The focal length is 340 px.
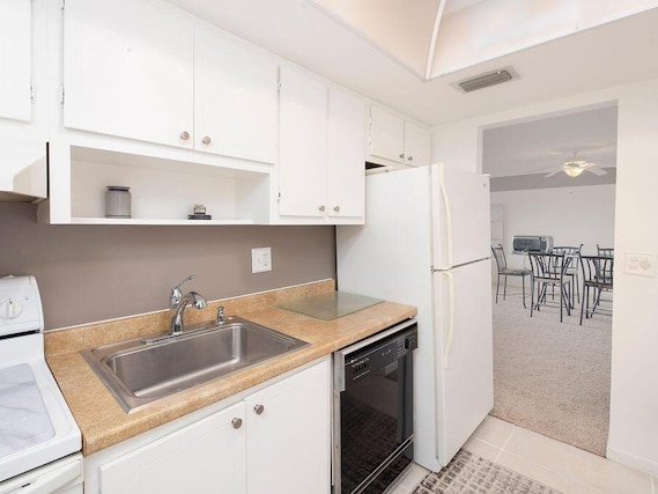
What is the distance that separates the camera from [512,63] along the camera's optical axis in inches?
67.0

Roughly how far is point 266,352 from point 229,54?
49.1 inches

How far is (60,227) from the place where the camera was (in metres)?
1.27

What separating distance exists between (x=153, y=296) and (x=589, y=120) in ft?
13.6

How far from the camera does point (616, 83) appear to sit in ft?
6.30

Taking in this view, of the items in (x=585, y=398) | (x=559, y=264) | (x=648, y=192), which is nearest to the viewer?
(x=648, y=192)

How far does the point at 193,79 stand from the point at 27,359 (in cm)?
110

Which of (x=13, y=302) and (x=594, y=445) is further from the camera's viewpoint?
(x=594, y=445)

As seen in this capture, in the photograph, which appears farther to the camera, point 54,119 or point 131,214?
point 131,214

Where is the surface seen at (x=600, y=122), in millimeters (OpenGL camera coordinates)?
(2720, 1250, -3484)

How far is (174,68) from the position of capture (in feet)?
3.99

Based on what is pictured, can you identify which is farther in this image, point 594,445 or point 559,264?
point 559,264

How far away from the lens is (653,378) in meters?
1.84

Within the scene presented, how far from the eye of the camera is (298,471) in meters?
1.27

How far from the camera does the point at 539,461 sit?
76.9 inches

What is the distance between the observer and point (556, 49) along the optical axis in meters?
1.57

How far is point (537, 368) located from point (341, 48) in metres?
3.22

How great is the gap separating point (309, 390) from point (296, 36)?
4.68 feet

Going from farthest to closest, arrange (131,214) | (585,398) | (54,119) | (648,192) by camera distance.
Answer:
(585,398)
(648,192)
(131,214)
(54,119)

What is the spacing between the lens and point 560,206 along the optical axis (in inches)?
269

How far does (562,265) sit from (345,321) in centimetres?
473

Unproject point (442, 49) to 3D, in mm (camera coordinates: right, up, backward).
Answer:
(591, 1033, -1808)

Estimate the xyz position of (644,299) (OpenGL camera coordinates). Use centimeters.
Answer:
(168, -28, -185)
